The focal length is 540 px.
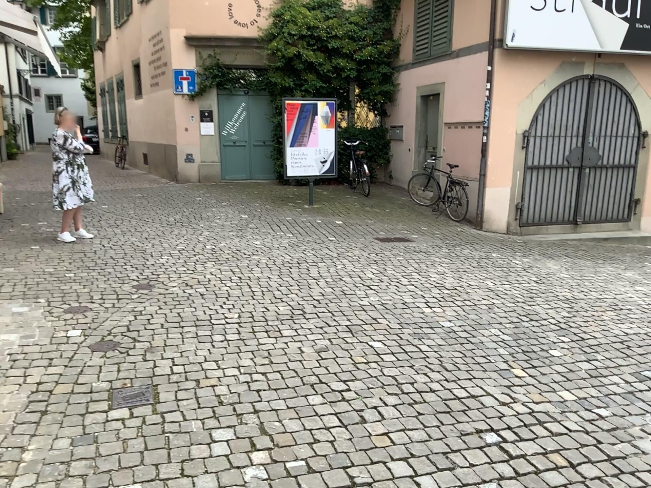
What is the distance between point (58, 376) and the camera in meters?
3.15

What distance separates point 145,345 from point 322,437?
1.59 m

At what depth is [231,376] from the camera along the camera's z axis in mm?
3244

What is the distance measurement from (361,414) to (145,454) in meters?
1.10

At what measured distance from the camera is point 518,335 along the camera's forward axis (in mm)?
4258

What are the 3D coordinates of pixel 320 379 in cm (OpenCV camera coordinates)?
(0, 81, 327)

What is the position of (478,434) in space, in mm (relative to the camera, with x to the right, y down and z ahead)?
(802, 967, 2744)

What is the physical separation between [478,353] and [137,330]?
2455 millimetres

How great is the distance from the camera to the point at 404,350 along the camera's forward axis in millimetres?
3791

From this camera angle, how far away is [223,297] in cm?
478

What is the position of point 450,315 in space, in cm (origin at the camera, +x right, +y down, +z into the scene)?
(112, 61, 465)

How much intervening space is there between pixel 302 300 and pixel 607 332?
2.56m

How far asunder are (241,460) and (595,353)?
2.86 m

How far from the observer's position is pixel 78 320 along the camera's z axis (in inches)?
160

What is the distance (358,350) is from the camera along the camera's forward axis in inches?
147

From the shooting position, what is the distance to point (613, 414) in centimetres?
308

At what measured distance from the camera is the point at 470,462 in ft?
8.19
